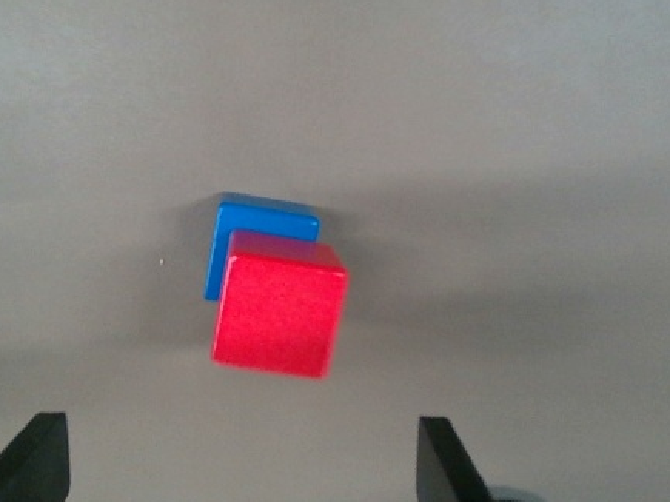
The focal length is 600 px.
Query: Camera-to-red block at column 279, row 305 range? I need it in millimeters.
Result: ~234 mm
Query: Work out how far the blue cube at column 264, row 217 is from the camera's viewpoint. I need it in millimeters.
Result: ~287 mm
Query: Which is the far one, the point at column 318, row 100 or the point at column 336, row 294?
Result: The point at column 318, row 100
Query: Depth reading at the point at column 436, row 501? I need it in millimeters.
Result: ~134 mm
Query: How far into the scene is the point at column 350, row 188, counting from the camera? I need it in millimeters.
Result: ~336 mm
